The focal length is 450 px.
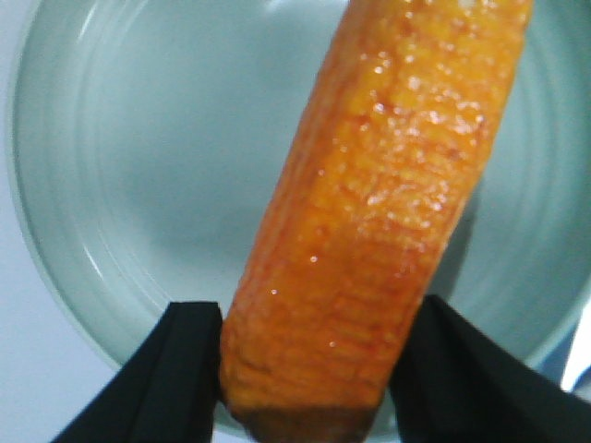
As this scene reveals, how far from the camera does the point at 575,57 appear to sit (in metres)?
0.134

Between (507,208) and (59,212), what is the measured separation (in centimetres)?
15.8

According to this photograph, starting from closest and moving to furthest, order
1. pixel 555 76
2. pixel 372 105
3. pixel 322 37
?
1. pixel 372 105
2. pixel 555 76
3. pixel 322 37

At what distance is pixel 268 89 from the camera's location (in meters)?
0.166

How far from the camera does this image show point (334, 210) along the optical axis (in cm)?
8.7

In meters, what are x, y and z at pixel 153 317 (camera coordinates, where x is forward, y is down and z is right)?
(0.172, 0.040, -0.052)

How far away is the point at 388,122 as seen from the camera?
8.5cm

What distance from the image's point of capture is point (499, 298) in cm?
14.5

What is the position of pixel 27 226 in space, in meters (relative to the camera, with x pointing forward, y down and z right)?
(0.162, 0.006, -0.094)

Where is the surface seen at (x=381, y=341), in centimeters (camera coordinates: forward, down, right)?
(9.1, 2.6, 1.8)

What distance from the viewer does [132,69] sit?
0.562 feet

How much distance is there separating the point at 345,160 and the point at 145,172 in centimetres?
11.0

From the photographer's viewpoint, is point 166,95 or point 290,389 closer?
point 290,389

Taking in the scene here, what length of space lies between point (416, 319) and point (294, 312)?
34 mm

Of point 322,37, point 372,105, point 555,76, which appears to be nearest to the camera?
point 372,105

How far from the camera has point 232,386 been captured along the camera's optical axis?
96 mm

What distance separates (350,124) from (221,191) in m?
0.092

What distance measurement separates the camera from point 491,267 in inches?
5.89

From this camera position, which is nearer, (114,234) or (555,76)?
(555,76)

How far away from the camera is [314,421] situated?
9.3 centimetres

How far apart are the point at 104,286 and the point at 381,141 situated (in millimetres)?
129

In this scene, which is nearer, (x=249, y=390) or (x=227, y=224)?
(x=249, y=390)
